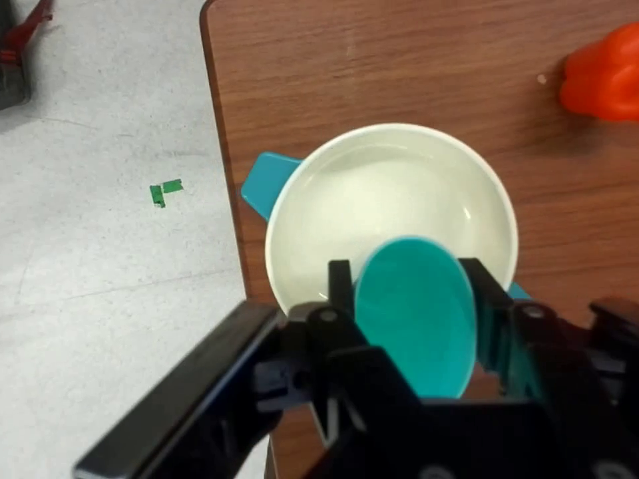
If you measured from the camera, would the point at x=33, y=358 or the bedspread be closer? Can't see any bedspread
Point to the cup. x=419, y=316
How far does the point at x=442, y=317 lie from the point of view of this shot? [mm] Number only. 177
